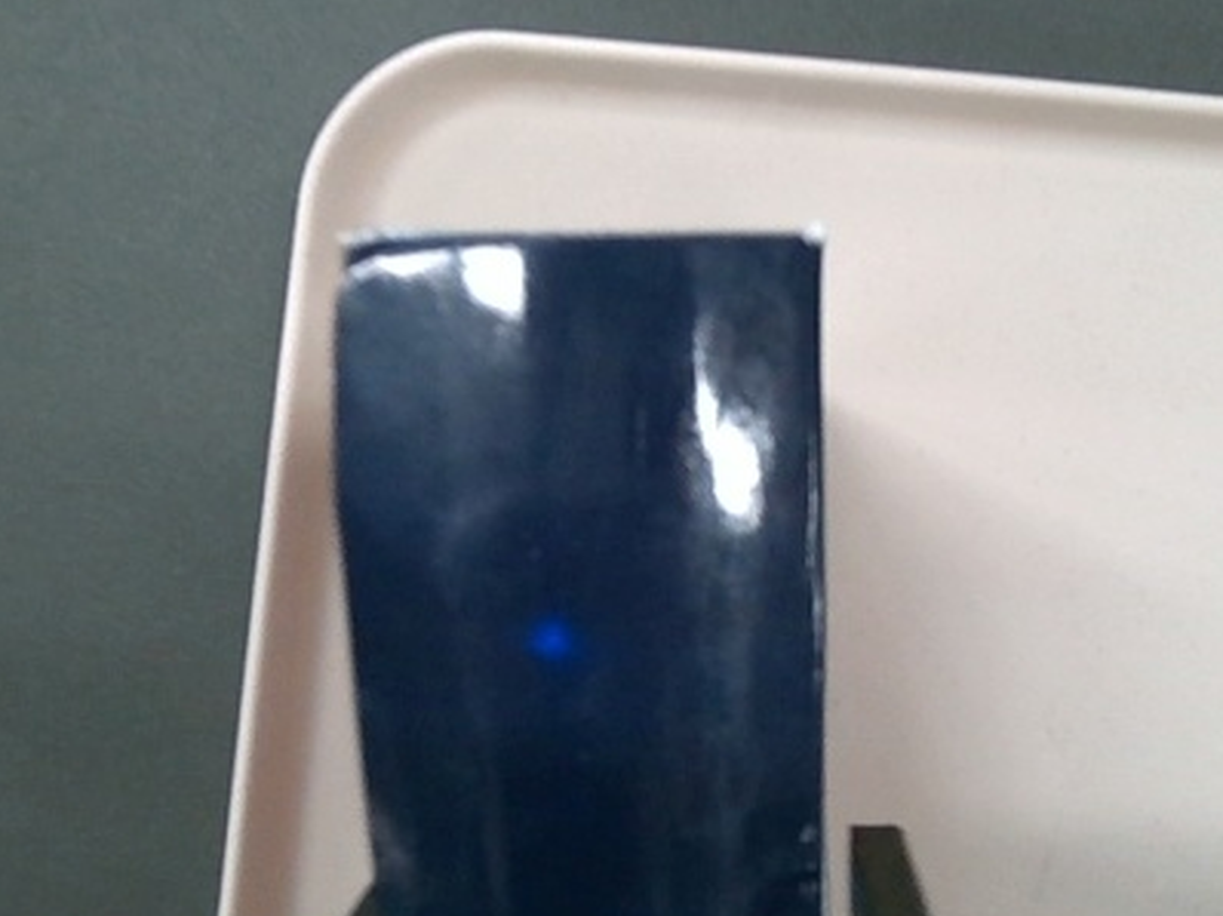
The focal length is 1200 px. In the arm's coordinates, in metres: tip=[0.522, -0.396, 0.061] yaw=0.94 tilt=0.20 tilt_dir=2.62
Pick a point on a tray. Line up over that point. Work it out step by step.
Tray: at (1212, 499)
Where the gripper would land: (639, 861)
Error right in the image: about 0.096 m
Error up in the image: about 0.049 m
Image right, in the arm's axes = (cos(yaw), sin(yaw)) = (cos(0.94), sin(0.94)) = (0.590, 0.808)
Image up, in the arm's axes = (-sin(yaw), cos(yaw)) = (-0.808, 0.590)
Move = error right * image right + error up * image up = 0.096 * (0.590, 0.808) + 0.049 * (-0.808, 0.590) = (0.017, 0.106) m
Goal = tip + move = (0.522, -0.396) + (0.017, 0.106) = (0.539, -0.290) m
Length of the move = sqrt(0.017^2 + 0.106^2) = 0.107 m
Already lined up (within 0.02 m)? 0.107 >= 0.02, so no
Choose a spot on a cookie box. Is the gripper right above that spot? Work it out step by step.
Cookie box: at (582, 619)
Where the gripper would land: (639, 861)
Error right in the image: about 0.001 m
Error up in the image: about 0.038 m
Image right, in the arm's axes = (cos(yaw), sin(yaw)) = (cos(0.94), sin(0.94)) = (0.590, 0.808)
Image up, in the arm's axes = (-sin(yaw), cos(yaw)) = (-0.808, 0.590)
Move = error right * image right + error up * image up = 0.001 * (0.590, 0.808) + 0.038 * (-0.808, 0.590) = (-0.030, 0.023) m
Goal = tip + move = (0.522, -0.396) + (-0.030, 0.023) = (0.492, -0.373) m
Length of the move = sqrt((-0.030)^2 + 0.023^2) = 0.038 m
Lined up (within 0.02 m)? 0.038 >= 0.02, so no
